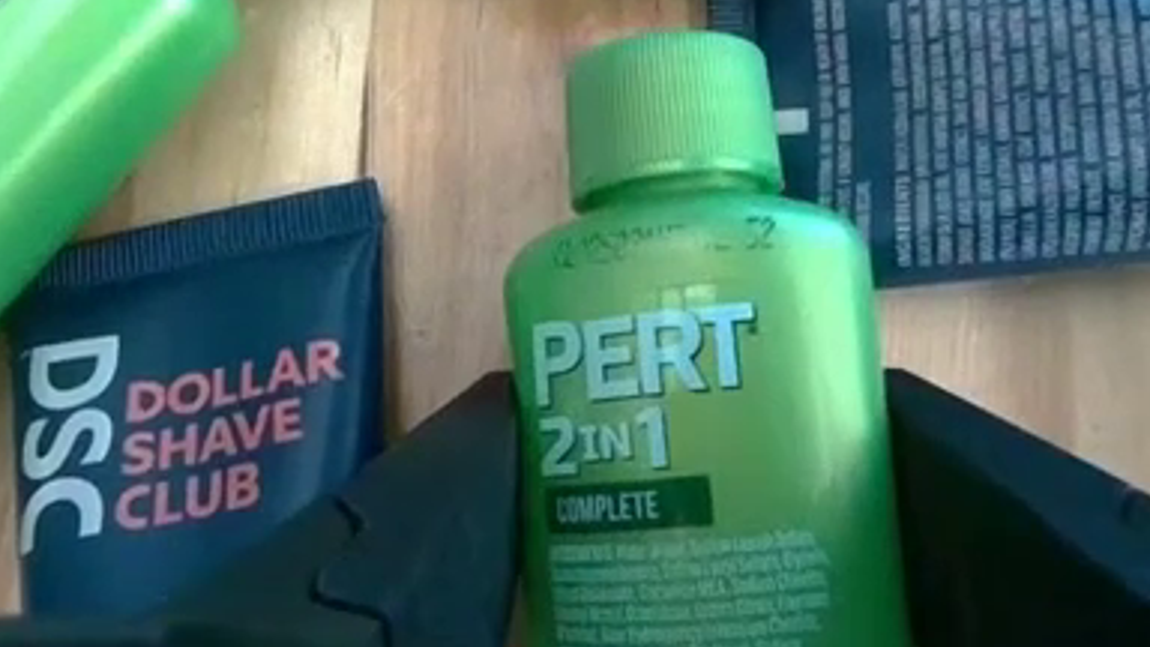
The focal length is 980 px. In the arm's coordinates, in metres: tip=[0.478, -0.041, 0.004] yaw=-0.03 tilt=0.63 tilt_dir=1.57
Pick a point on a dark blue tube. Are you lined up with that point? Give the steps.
Dark blue tube: at (1139, 103)
Going straight down, the gripper lands at: (712, 401)
Error right in the image: about 0.045 m
Error up in the image: about 0.030 m
Image right, in the arm's axes = (cos(yaw), sin(yaw)) = (cos(-0.03), sin(-0.03)) = (1.000, -0.030)
Image up, in the arm's axes = (-sin(yaw), cos(yaw)) = (0.030, 1.000)
Move = error right * image right + error up * image up = 0.045 * (1.000, -0.030) + 0.030 * (0.030, 1.000) = (0.046, 0.029) m
New position = tip + move = (0.478, -0.041) + (0.046, 0.029) = (0.524, -0.012) m
Distance to move = sqrt(0.046^2 + 0.029^2) = 0.054 m
Lined up (within 0.02 m)? 0.054 >= 0.02, so no
